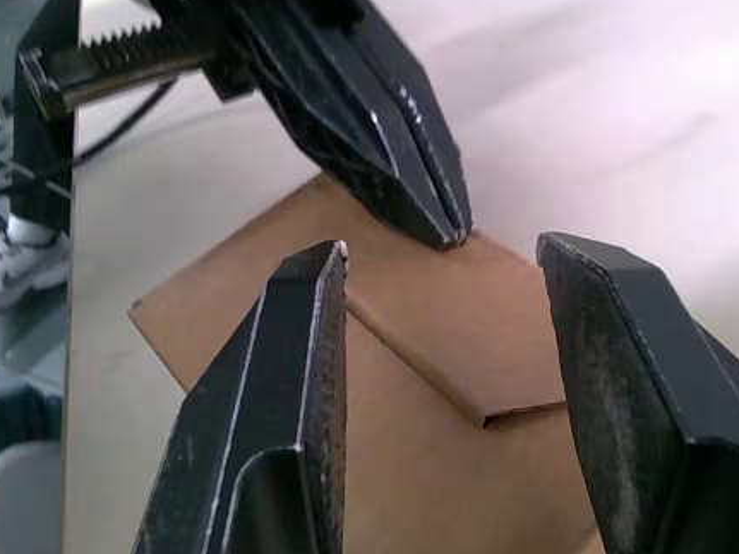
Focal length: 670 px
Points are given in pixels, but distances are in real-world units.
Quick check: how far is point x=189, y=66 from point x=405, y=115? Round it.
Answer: Somewhere around 0.05 meters.
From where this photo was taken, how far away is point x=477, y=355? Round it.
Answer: Depth: 0.12 meters.
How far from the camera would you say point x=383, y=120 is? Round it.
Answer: It's roughly 0.14 meters from the lens.
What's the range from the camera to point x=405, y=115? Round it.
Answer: Close to 0.14 meters.
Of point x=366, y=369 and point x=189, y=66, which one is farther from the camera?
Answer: point x=189, y=66
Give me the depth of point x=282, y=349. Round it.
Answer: 0.07 meters from the camera.
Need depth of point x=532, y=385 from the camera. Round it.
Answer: Its depth is about 0.11 meters.
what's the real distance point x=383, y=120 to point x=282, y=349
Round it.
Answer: Approximately 0.08 meters.
